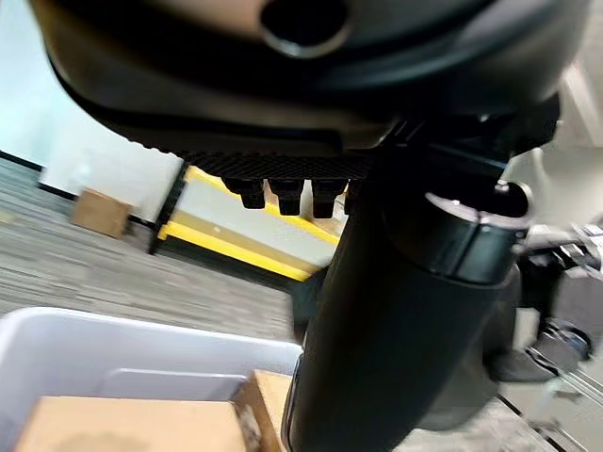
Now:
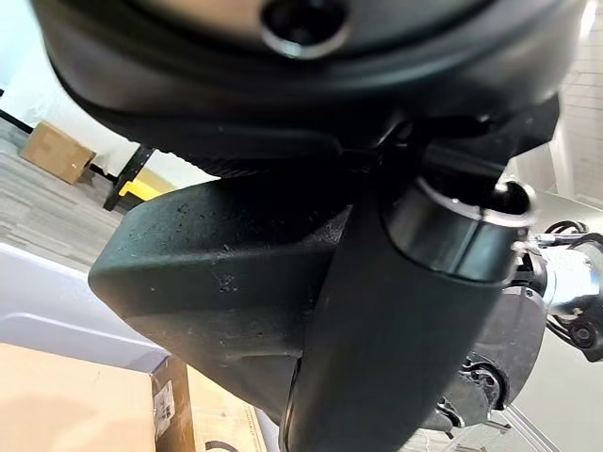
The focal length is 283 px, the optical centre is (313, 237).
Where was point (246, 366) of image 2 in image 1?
hidden
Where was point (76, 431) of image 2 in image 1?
out of view
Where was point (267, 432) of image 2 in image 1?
hidden
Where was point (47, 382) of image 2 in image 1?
[155, 423]
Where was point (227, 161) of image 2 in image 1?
on the gripper
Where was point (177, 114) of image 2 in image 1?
on the gripper
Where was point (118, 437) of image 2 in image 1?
out of view
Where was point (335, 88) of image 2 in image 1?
on the gripper
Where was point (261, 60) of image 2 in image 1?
on the gripper
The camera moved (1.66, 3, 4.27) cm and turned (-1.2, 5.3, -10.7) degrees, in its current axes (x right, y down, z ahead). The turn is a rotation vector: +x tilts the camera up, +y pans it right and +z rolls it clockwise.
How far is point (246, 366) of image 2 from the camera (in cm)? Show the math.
Match in image 1: hidden, so can't triangulate
Depth by eye: about 10.8 cm
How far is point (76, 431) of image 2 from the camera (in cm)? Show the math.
Match in image 1: out of view, so can't triangulate
Depth by eye: about 31.6 cm
